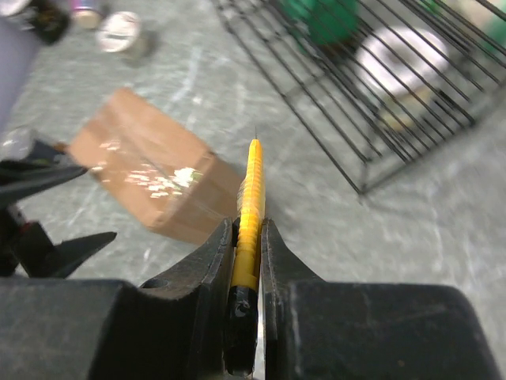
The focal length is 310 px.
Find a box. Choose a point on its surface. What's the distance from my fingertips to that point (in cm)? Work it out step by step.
Where the fingertips would meet: at (247, 226), depth ≈ 14.9 cm
Box: at (155, 166), depth ≈ 31.3 cm
Forward = object depth − fingertip depth = 31.3 − 14.9 = 16.4 cm
Right of the fingertips ≈ -9.9 cm
Down from the fingertips ≈ -4.0 cm
Total distance = √(forward² + right² + down²) = √(16.4² + (-9.9)² + (-4.0)²) = 19.6 cm
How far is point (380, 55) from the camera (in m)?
0.395
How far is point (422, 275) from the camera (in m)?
0.418
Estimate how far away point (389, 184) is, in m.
0.460
